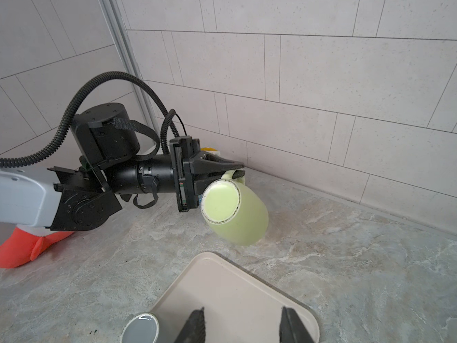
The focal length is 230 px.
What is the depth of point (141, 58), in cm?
71.4
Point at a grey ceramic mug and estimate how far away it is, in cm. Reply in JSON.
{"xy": [145, 339], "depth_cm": 30.0}
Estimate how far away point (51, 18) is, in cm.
56.1
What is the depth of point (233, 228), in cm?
30.3
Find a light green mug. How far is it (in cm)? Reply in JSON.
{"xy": [234, 211], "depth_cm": 29.3}
